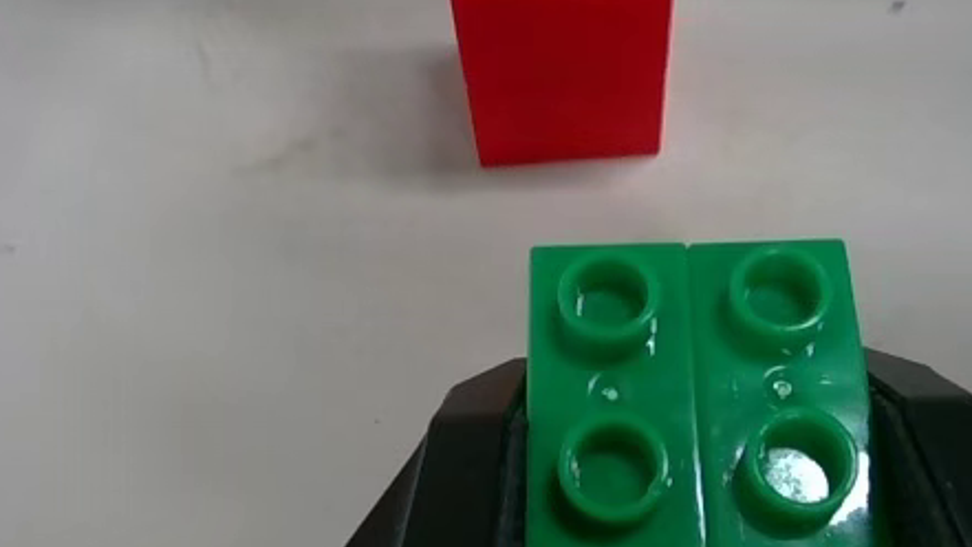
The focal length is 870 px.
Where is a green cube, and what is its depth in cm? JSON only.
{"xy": [616, 528], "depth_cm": 7.4}
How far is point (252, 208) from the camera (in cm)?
14.4
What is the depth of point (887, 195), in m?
0.143
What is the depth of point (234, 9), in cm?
16.4
